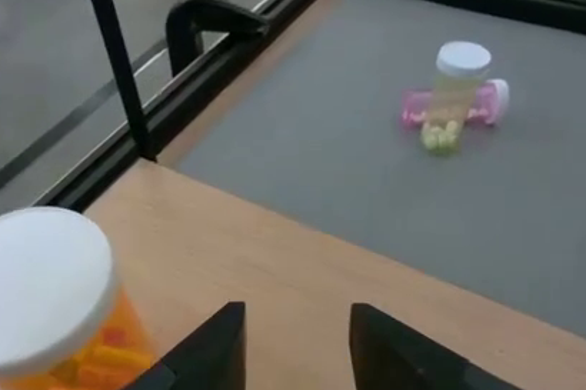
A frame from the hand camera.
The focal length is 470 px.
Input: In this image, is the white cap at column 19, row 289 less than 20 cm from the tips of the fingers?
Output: Yes
